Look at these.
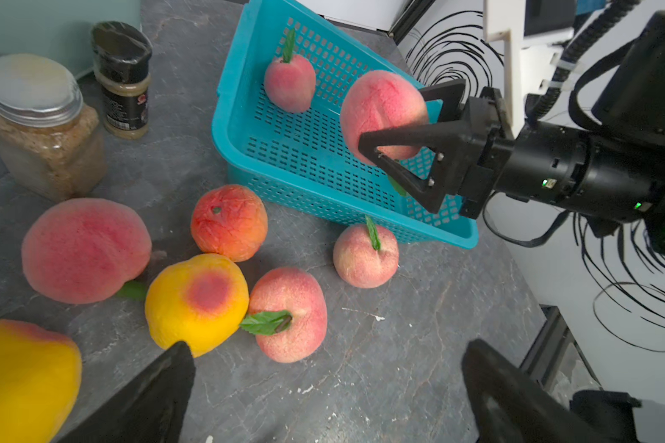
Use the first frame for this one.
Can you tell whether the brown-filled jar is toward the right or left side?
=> Left.
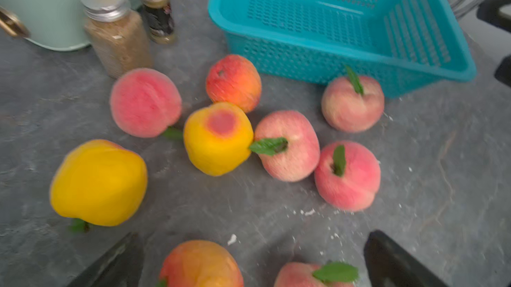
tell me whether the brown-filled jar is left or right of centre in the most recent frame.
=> Left.
